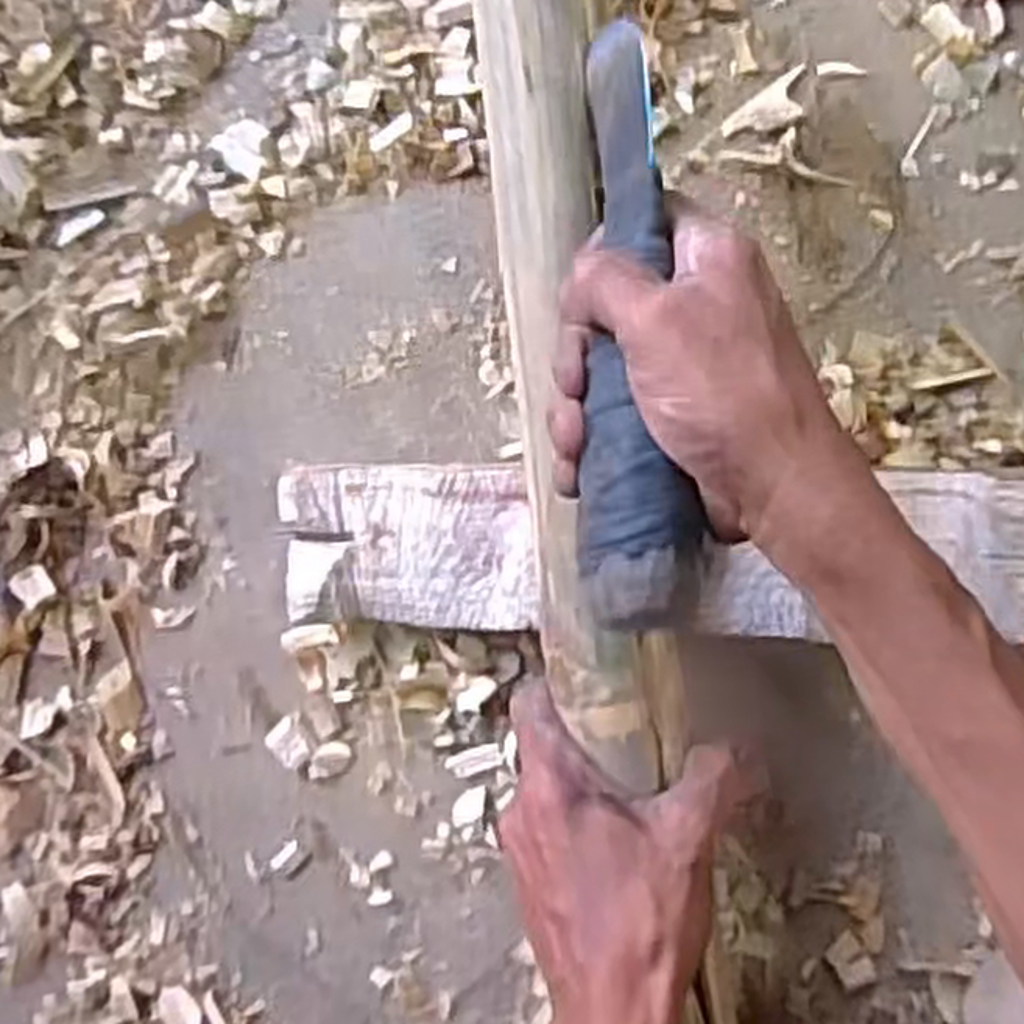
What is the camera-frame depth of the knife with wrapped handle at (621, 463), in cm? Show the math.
Opposite edges: (637, 27), (633, 634)
Physical size parallel to the image plane ≈ 19.3 cm
Size in pixels = sqrt((637 - 633)^2 + (634 - 27)^2) = 607 px
Focal length ≈ 1210 px
Depth = focal length * physical size / size in pixels = 1210 * 19.3 / 607 = 38.5 cm
